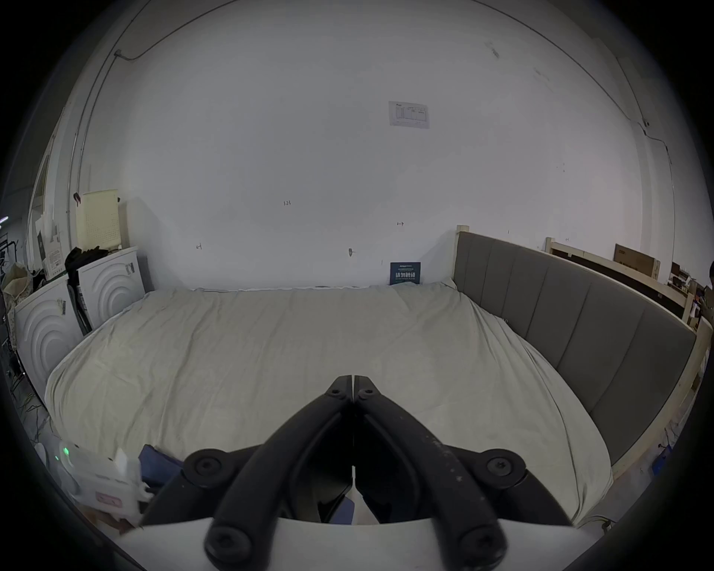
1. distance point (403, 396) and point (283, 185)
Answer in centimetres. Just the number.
109.0
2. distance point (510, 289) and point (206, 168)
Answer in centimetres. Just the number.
163.0
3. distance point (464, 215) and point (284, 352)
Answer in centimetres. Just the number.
114.1
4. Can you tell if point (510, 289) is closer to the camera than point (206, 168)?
Yes
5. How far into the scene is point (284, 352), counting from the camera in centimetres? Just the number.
56.9
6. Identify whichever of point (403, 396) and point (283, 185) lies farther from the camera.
point (283, 185)
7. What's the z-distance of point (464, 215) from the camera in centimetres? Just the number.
107.3
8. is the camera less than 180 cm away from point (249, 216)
Yes
